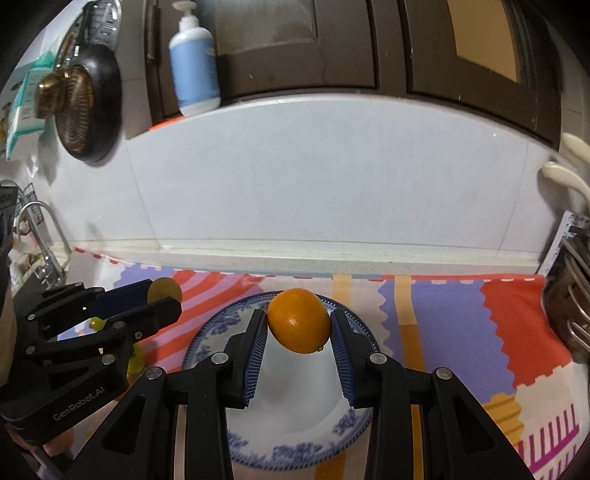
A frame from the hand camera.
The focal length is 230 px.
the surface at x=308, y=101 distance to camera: 20 centimeters
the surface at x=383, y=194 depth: 25 centimeters
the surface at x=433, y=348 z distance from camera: 22 centimeters
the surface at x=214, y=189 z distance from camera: 28 centimeters
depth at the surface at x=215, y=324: 26 centimeters
